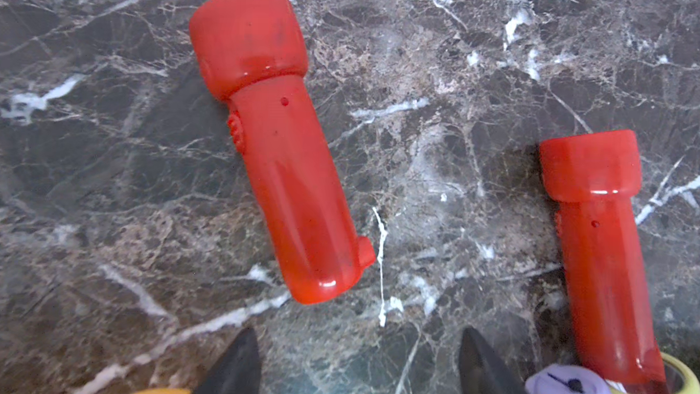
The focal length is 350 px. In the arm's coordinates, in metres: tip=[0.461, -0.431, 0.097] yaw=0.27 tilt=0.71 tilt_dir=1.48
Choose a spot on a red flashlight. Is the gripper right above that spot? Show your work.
Red flashlight: at (591, 166)
Spot straight below the gripper: (325, 304)
Offset right in the image ≈ 0.134 m
Offset up in the image ≈ 0.055 m
Image right, in the arm's axes = (cos(yaw), sin(yaw)) = (cos(0.27), sin(0.27)) = (0.964, 0.267)
Image up, in the arm's axes = (-sin(yaw), cos(yaw)) = (-0.267, 0.964)
Move = offset right × image right + offset up × image up = 0.134 × (0.964, 0.267) + 0.055 × (-0.267, 0.964) = (0.114, 0.089) m
Goal = tip + move = (0.461, -0.431) + (0.114, 0.089) = (0.575, -0.342) m
Distance to move = √(0.114² + 0.089²) = 0.145 m
Lined up (within 0.02 m)? 0.145 ≥ 0.02, so no
